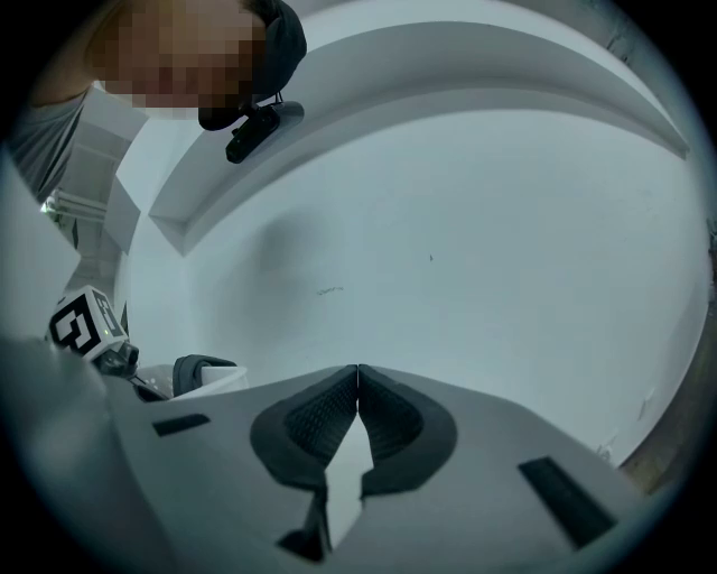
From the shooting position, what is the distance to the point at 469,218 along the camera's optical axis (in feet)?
0.753

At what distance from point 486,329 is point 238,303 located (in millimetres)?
496

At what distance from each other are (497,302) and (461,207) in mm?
158

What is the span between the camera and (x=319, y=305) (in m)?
0.290

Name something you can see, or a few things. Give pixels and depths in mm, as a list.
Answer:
- plain white wall (448,223): 238 mm

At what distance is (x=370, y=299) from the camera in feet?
0.875

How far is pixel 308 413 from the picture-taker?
0.061m

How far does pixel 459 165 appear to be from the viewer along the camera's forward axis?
0.766 feet

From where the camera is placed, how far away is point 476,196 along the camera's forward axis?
0.227 metres

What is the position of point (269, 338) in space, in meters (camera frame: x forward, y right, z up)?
(0.319, -0.186, -0.105)

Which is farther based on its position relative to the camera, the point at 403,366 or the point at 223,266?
the point at 223,266

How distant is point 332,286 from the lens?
285 mm

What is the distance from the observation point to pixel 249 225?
0.349 meters

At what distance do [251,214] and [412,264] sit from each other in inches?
15.00

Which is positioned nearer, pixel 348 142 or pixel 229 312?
pixel 348 142

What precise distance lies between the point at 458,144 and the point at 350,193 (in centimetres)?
22.9

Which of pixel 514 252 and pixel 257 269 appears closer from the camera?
pixel 514 252

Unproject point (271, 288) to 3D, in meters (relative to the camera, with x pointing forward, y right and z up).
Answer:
(0.321, -0.178, -0.003)
